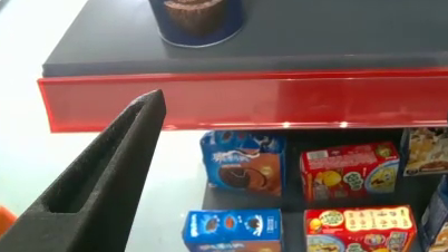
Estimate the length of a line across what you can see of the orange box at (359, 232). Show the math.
Actual size ≈ 13.9 cm
Opposite edges: (306, 235), (415, 230)
Size in pixels = √((415 − 306)² + (235 − 230)²) = 109 px
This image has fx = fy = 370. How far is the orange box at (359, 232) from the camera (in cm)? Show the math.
Distance from the camera = focal length × actual size / size in pixels = 370 × 13.9 / 109 = 47.2 cm
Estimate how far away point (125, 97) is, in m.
0.249
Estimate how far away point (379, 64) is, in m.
0.238
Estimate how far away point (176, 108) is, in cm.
25.3
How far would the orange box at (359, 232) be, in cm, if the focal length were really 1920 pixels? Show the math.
Distance from the camera = focal length × actual size / size in pixels = 1920 × 13.9 / 109 = 244.8 cm
